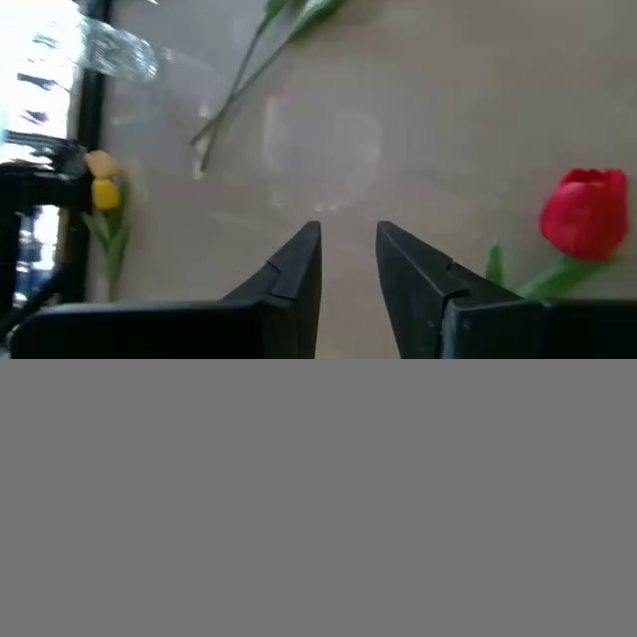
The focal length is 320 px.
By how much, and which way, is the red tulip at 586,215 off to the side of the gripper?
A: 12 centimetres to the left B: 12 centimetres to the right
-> B
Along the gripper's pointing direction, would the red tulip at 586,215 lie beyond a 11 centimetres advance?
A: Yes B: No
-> B
